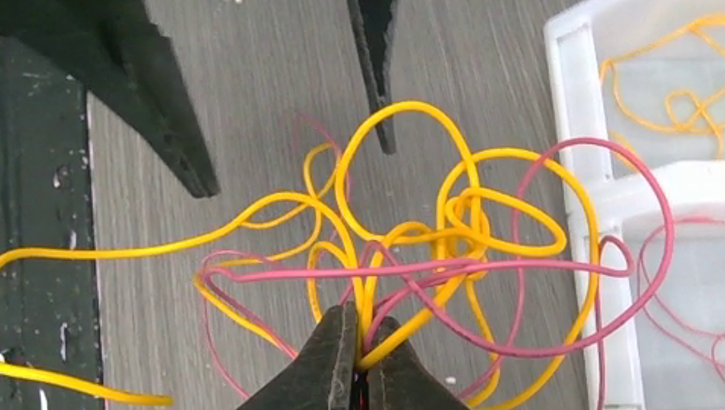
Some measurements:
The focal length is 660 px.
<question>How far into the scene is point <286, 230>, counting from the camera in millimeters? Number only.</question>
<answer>388</answer>
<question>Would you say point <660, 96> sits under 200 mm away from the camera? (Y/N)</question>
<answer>N</answer>
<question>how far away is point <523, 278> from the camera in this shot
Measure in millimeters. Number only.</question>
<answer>380</answer>
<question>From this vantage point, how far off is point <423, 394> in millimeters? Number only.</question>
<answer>93</answer>
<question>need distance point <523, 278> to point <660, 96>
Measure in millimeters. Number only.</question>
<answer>150</answer>
